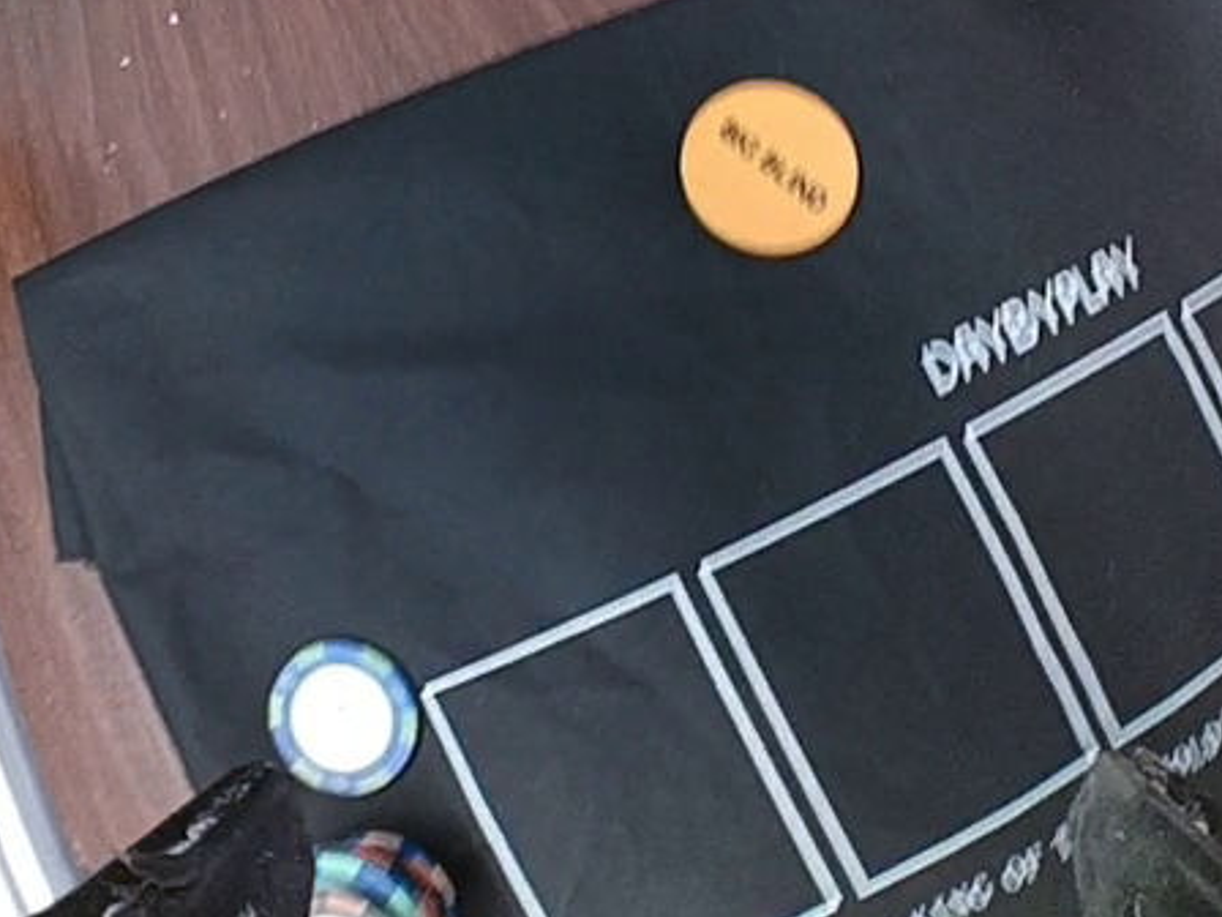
[request] Could you tell me the width of the orange chip near (770, 159) in meters?
[reply] ~0.049 m
[request] In terms of depth, which comes first from the camera: the blue-white chip near (342, 710) or the orange chip near (770, 159)?
[reply] the blue-white chip
[request] Please give distance of the blue-white chip near (342, 710) from the orange chip near (770, 159). Report lengths in meters.
[reply] ~0.184 m
